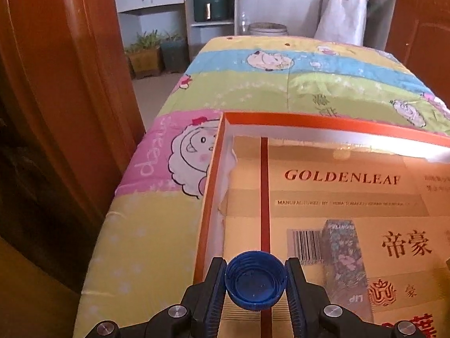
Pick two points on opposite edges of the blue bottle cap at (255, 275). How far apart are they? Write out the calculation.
Actual size: about 3.0 cm
Edges: (255, 250), (255, 310)
Size in pixels = 310 - 250 = 60 px
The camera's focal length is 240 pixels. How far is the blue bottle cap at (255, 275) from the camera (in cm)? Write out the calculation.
Distance from the camera = focal length * actual size / size in pixels = 240 * 3.0 / 60 = 12.0 cm
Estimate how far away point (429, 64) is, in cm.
62.1
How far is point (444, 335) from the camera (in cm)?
11.1
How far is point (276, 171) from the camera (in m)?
0.20
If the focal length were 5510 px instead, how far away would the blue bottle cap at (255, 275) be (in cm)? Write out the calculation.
Distance from the camera = focal length * actual size / size in pixels = 5510 * 3.0 / 60 = 275.5 cm
